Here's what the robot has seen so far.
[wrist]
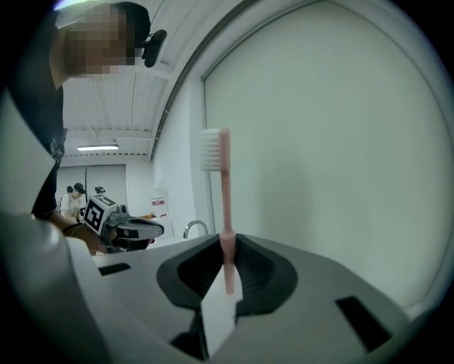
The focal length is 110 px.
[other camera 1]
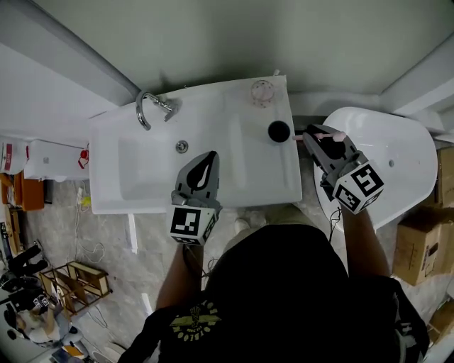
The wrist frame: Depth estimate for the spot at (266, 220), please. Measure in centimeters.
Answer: 53.4
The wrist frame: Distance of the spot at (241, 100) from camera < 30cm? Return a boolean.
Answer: false
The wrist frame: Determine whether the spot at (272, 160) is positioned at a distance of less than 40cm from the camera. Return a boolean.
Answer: false
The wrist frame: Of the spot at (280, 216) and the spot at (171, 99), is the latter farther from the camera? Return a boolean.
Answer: true
